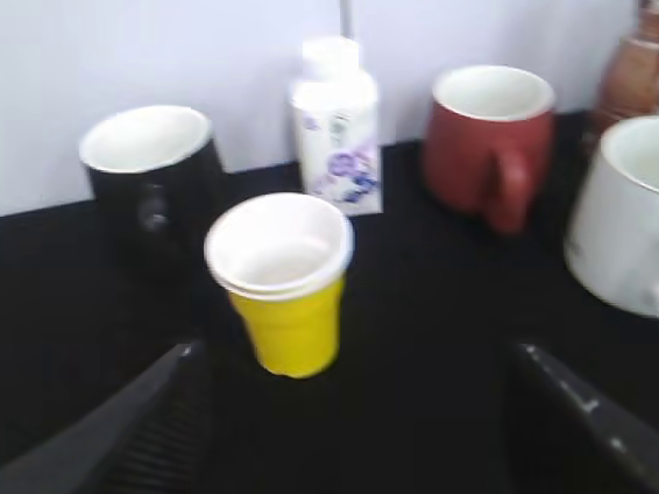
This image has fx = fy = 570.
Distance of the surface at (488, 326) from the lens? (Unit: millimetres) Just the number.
329
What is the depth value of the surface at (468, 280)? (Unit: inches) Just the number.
14.1
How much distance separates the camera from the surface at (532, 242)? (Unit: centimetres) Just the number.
37.7
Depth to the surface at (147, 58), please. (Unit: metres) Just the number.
0.410
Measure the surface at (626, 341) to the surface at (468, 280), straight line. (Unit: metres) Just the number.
0.092
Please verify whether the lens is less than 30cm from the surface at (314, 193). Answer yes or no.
No
